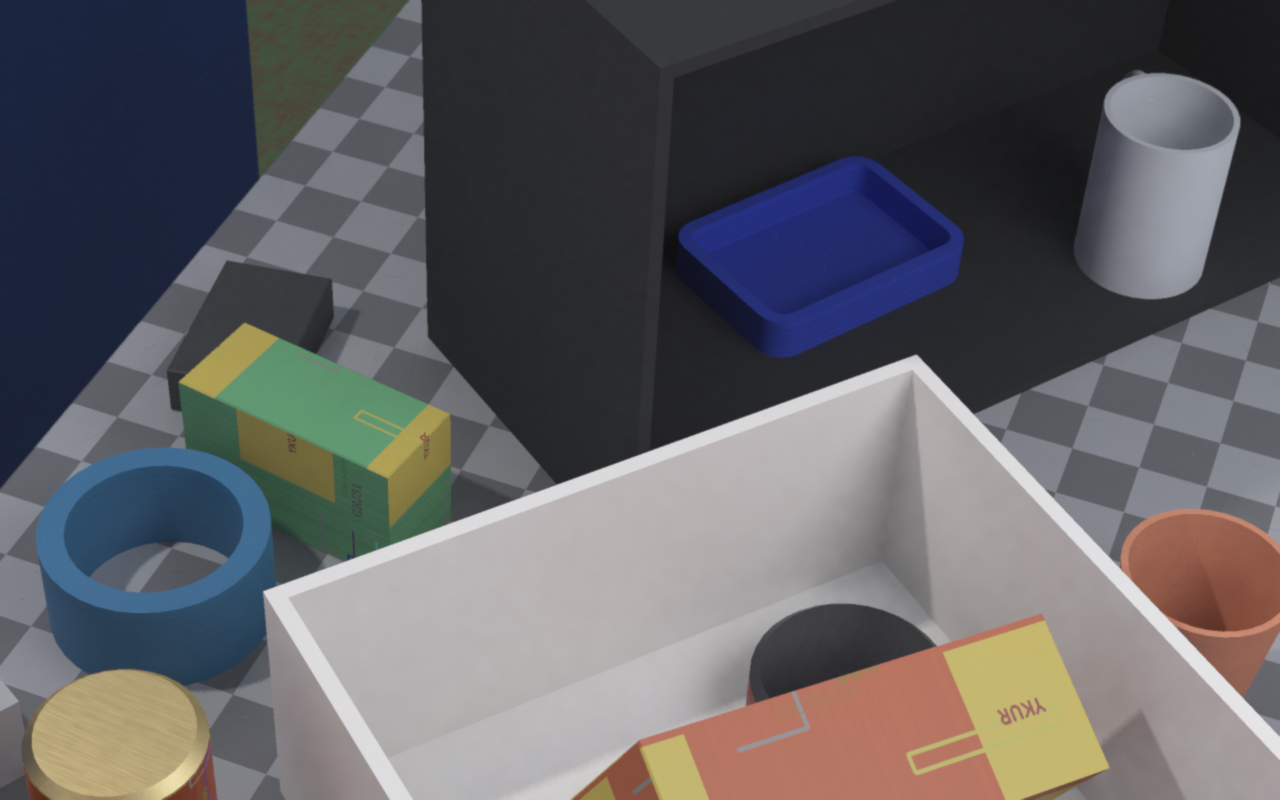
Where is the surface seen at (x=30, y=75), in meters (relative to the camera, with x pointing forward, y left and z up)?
(1.497, 0.370, 0.197)

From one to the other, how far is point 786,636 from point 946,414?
115 mm

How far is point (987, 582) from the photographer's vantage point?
1045 mm

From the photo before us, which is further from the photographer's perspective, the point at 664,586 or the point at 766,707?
the point at 664,586

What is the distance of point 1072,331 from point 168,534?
45.9 cm

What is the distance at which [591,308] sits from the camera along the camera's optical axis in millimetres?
1057

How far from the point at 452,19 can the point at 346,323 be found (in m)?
0.214

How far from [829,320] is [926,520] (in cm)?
17.5

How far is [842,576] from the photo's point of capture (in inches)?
43.92

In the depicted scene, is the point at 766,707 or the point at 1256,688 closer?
the point at 766,707

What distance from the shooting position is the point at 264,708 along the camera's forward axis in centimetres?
104.8

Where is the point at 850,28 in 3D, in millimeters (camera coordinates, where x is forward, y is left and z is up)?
(1268, -108, 191)

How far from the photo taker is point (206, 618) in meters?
1.035

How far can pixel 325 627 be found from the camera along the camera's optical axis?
95.5cm

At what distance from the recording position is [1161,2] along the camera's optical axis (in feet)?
4.614

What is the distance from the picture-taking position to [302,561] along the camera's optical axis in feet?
3.648

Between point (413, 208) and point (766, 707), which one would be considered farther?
point (413, 208)
